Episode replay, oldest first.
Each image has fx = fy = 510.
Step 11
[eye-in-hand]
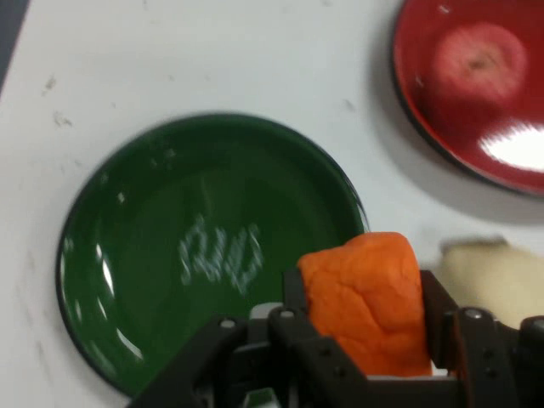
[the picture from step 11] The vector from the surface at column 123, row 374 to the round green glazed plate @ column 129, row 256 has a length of 9 cm.
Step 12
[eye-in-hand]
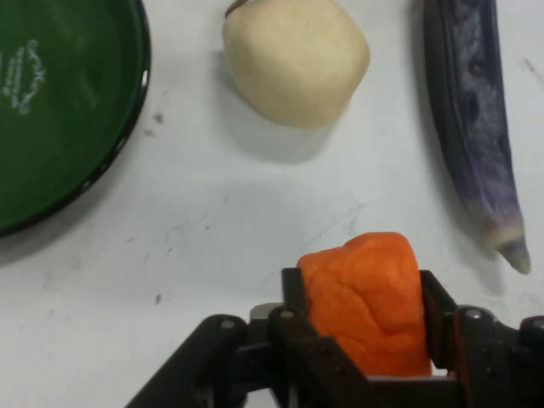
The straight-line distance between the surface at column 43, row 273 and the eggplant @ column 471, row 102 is 28 cm.
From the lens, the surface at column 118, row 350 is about 31 cm away.
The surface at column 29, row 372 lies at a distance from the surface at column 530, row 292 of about 30 cm.
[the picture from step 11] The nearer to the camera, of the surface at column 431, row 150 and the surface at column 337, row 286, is the surface at column 337, row 286.
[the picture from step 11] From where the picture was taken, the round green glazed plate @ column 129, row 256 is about 39 cm away.
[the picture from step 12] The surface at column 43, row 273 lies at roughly 32 cm from the camera.
